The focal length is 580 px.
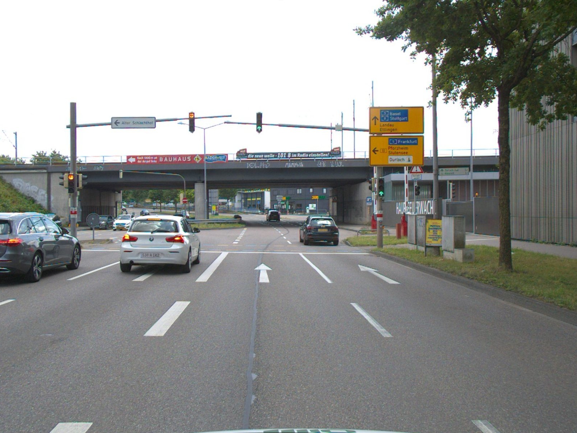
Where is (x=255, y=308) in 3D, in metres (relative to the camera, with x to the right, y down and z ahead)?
(-0.54, 1.44, 9.57)

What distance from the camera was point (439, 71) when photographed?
1531cm

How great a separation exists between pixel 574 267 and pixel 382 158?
40.5ft

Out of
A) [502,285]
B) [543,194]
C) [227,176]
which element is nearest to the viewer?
[502,285]

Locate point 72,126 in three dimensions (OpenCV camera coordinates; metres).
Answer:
(-9.74, -3.86, 26.07)

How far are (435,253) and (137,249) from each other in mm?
10578

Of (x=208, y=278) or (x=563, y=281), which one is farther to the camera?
(x=208, y=278)

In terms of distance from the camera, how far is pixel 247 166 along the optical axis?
66.9 metres

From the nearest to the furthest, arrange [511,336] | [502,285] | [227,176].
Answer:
[511,336] → [502,285] → [227,176]

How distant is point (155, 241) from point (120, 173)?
5077cm

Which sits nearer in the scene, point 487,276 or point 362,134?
point 487,276

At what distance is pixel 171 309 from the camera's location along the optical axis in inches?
363

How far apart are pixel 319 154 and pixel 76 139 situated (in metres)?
42.3

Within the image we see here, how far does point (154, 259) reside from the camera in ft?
46.6

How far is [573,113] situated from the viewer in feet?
56.6

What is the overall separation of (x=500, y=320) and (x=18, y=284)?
944 centimetres

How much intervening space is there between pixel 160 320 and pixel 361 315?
306 centimetres

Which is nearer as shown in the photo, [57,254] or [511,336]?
[511,336]

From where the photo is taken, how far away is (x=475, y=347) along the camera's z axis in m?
6.98

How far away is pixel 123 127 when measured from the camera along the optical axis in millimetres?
26241

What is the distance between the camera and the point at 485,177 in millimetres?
55076

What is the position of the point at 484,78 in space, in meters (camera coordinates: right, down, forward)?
(5.34, -3.59, 16.00)

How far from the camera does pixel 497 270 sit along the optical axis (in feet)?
46.4
